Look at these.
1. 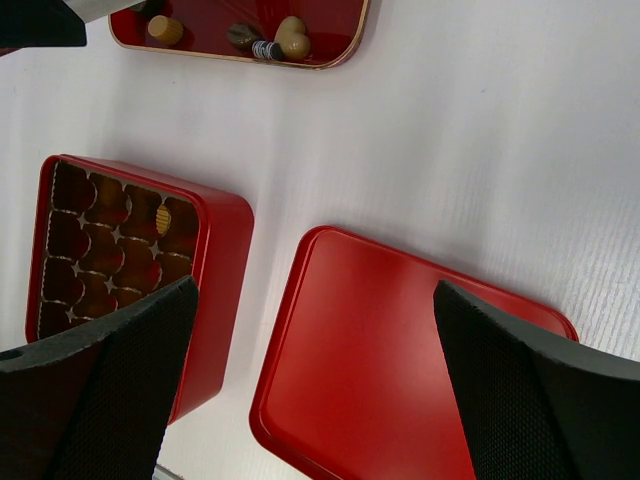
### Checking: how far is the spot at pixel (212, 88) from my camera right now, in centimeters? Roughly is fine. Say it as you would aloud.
thirty-two centimetres

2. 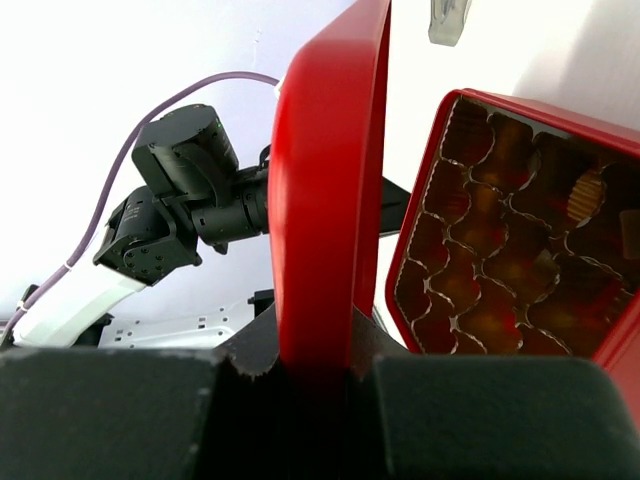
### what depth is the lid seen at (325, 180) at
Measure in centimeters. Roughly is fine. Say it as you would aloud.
six centimetres

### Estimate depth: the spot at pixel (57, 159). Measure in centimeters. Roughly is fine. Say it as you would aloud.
sixty-six centimetres

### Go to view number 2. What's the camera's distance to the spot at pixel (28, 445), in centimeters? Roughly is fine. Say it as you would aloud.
three centimetres

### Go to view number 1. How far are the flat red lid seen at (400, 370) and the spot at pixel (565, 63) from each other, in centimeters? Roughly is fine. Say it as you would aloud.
twenty-one centimetres

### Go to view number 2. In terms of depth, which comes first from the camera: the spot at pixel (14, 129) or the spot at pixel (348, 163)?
the spot at pixel (348, 163)

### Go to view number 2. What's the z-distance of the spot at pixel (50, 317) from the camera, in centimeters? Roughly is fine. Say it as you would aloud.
thirty-nine centimetres

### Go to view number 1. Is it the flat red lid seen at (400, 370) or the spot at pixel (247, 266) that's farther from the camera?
the spot at pixel (247, 266)

